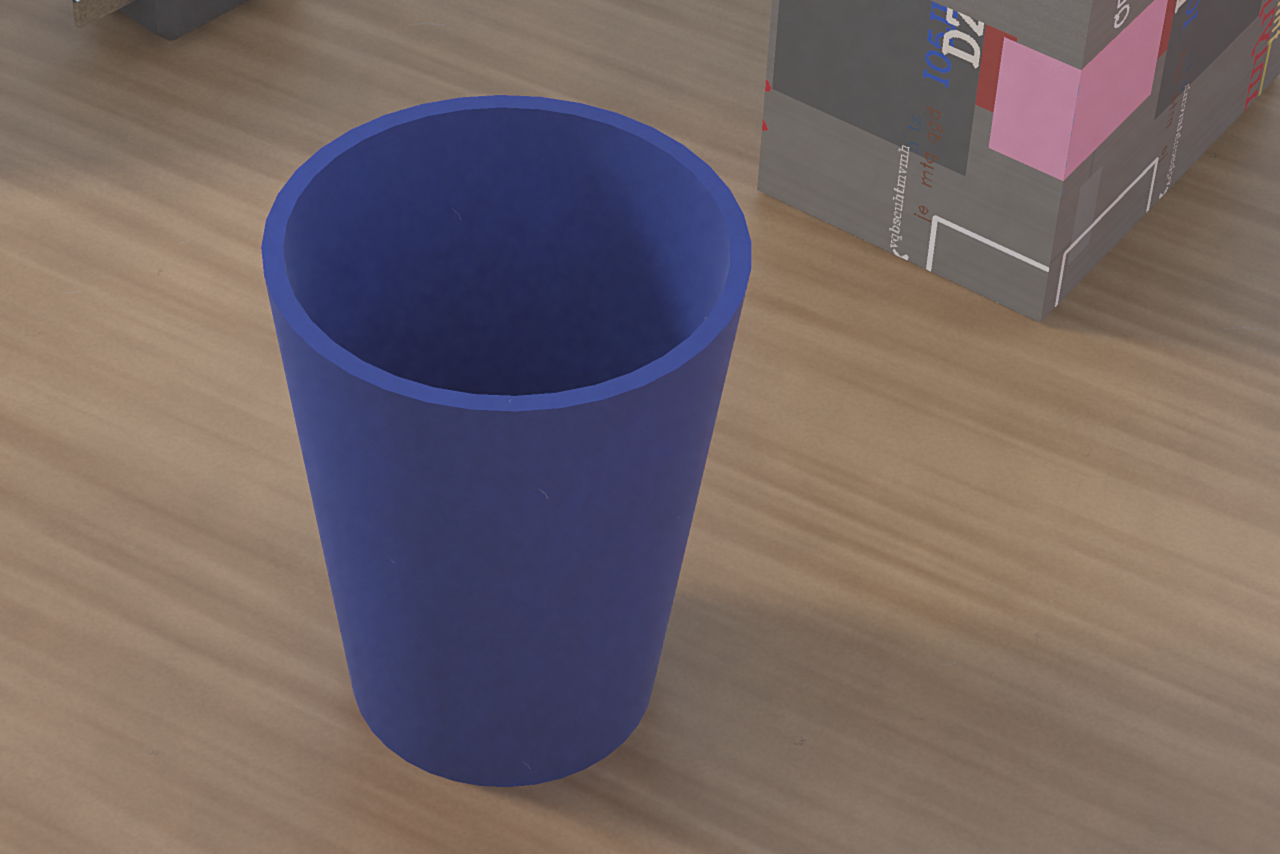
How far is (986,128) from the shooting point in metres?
0.551

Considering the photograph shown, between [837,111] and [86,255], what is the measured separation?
0.450 feet

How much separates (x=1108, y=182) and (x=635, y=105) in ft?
0.318

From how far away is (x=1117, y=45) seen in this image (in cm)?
54.1

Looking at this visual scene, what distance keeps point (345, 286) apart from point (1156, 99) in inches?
6.79

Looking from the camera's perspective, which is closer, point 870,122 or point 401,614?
point 401,614

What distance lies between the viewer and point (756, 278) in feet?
1.892

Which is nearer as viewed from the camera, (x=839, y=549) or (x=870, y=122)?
(x=839, y=549)

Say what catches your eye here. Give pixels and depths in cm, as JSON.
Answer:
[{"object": "cup", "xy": [503, 501], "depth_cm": 43.4}]

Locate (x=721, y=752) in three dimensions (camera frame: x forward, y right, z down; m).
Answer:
(0.494, 0.013, 0.050)

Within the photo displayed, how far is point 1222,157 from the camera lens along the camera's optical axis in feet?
1.993

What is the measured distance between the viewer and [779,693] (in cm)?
50.4

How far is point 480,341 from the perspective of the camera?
491mm

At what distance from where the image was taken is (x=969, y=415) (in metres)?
0.552

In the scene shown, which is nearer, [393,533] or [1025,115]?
[393,533]

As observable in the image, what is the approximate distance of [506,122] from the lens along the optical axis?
469 millimetres

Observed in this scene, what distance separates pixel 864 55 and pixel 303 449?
15.0 cm

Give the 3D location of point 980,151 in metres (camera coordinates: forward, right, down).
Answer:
(0.555, 0.059, -0.048)
